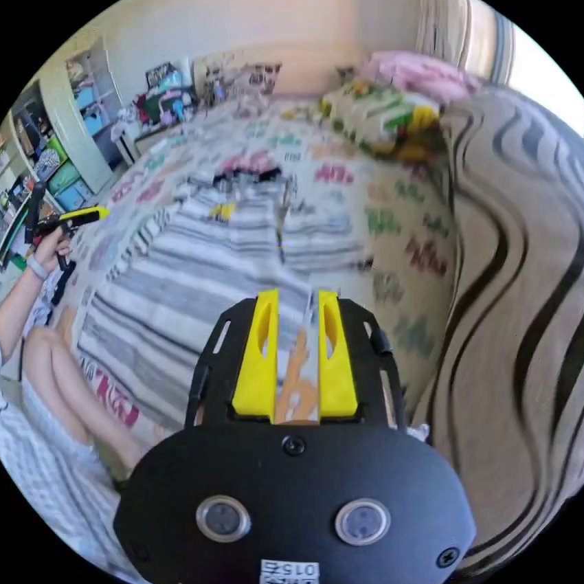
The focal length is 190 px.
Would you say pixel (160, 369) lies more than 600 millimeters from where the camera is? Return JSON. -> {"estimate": false}
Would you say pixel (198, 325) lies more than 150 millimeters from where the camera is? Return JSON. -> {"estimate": true}
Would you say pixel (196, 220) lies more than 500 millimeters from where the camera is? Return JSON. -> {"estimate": false}
